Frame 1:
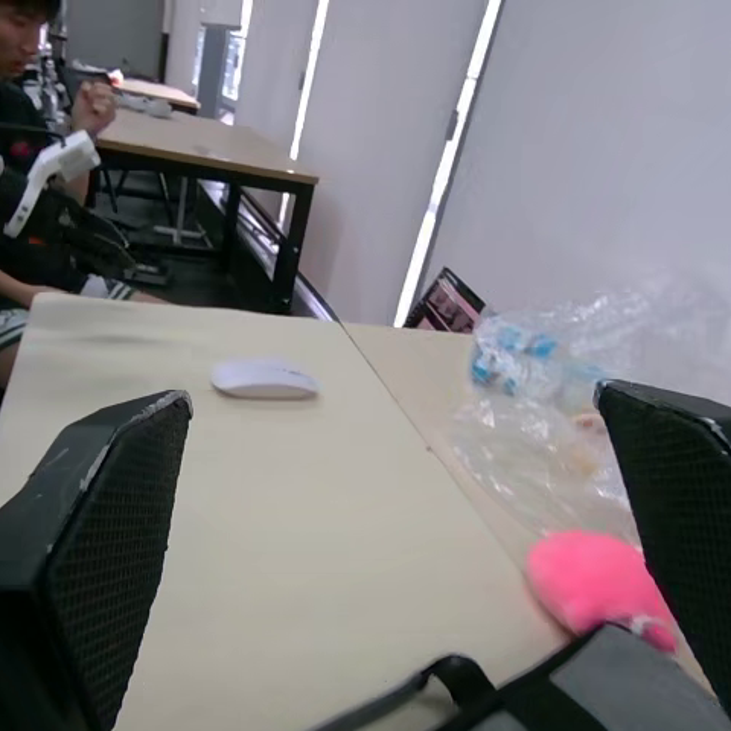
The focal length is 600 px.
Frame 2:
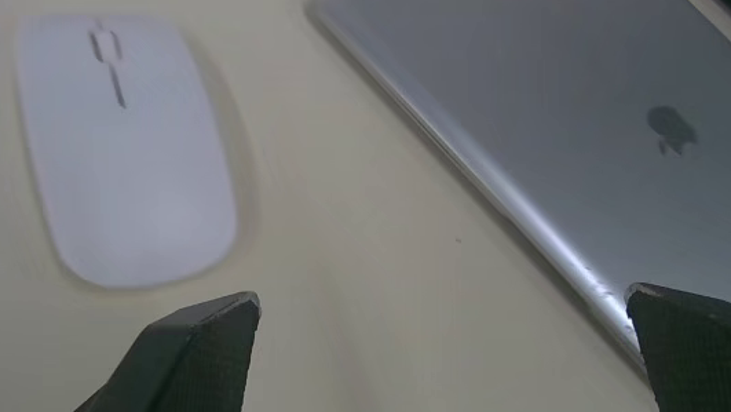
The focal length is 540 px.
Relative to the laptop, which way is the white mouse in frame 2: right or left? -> Left.
